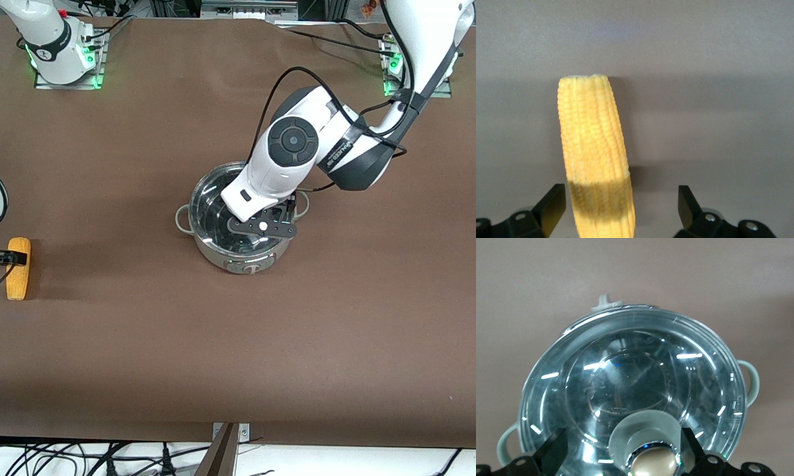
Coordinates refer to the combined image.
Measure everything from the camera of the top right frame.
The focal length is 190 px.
| the corn @ (x=595, y=158) depth from viewpoint (metres) | 0.132 |
| end effector lateral offset to the corn @ (x=595, y=158) (metres; positive means right) | -0.017 |
| Wrist camera up/down from the tool axis toward the corn @ (x=595, y=158) | up |
